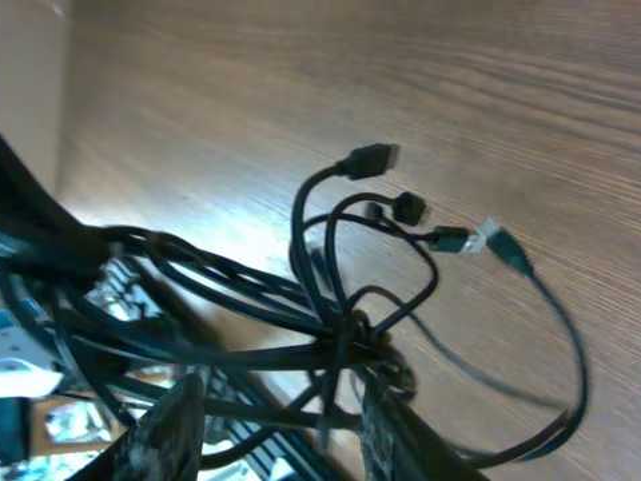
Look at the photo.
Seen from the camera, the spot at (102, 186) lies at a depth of 0.713 metres.
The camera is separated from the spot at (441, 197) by 0.316 metres.
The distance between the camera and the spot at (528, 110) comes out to 0.276 metres.
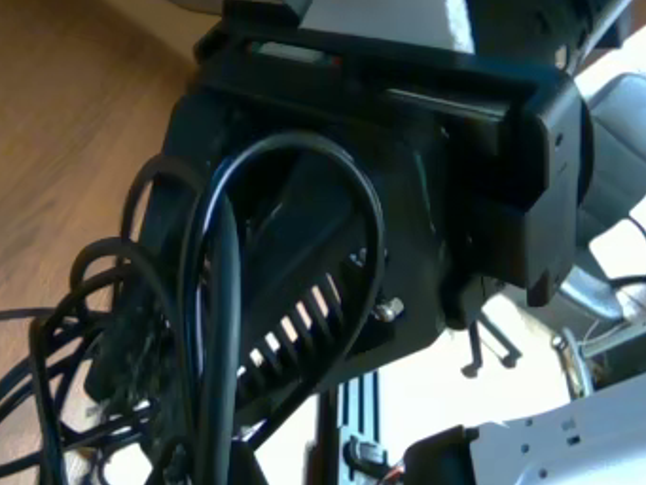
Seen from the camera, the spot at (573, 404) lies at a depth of 0.402 metres.
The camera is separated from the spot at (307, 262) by 0.123 metres.
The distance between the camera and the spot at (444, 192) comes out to 0.137 metres.
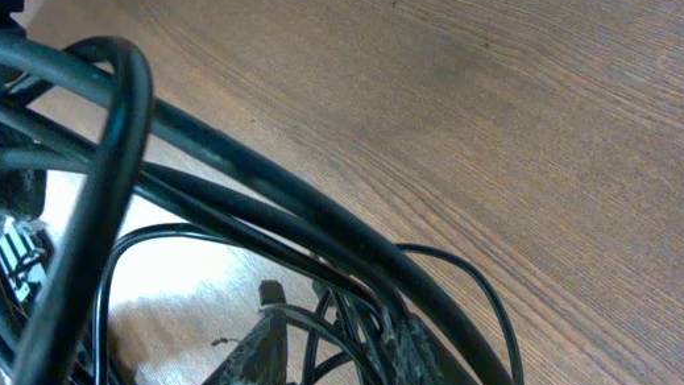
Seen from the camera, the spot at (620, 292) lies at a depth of 0.302 metres.
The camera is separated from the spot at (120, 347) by 0.485 metres.
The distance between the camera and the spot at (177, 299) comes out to 0.468 metres.
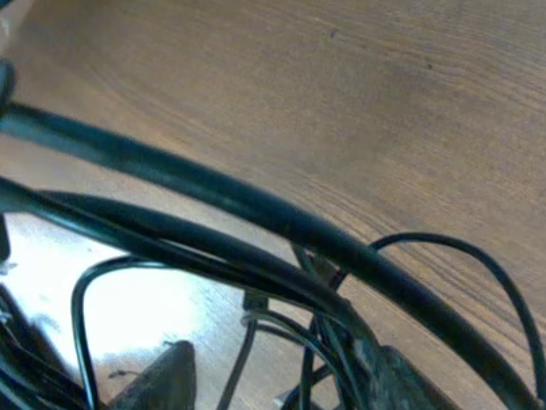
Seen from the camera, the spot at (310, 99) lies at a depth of 0.450 metres.
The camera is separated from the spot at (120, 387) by 0.479 metres.
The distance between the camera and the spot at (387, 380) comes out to 0.079 metres.
